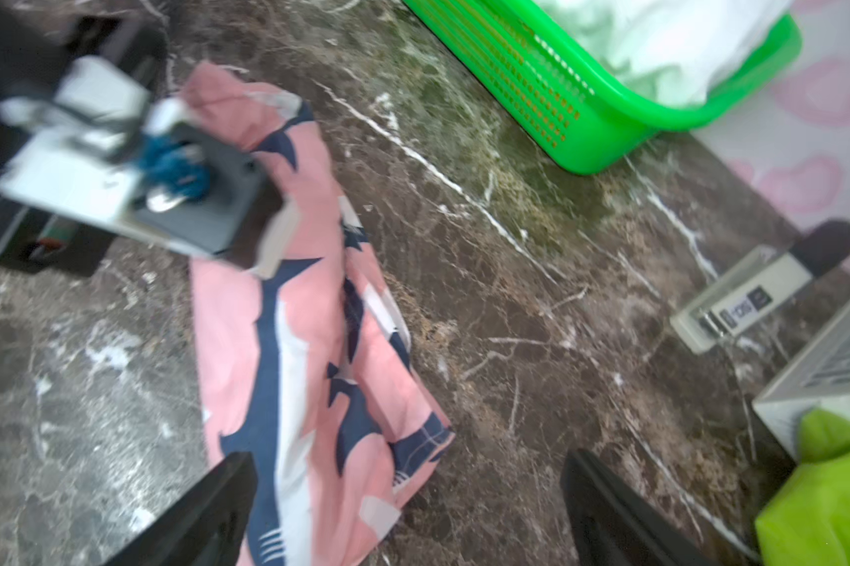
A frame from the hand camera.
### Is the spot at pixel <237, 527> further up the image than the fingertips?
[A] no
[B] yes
A

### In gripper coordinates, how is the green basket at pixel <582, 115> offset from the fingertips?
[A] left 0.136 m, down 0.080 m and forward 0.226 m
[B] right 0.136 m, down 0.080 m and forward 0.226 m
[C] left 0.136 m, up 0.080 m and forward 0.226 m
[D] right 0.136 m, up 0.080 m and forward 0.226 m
D

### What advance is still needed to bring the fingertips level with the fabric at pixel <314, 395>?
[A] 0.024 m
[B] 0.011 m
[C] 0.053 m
C

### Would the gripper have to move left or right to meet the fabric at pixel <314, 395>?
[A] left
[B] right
A

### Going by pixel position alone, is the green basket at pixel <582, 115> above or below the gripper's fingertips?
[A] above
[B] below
A

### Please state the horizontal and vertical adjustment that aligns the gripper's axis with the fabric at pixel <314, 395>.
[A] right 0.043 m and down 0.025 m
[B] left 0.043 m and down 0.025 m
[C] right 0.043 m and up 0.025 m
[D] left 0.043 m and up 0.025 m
B

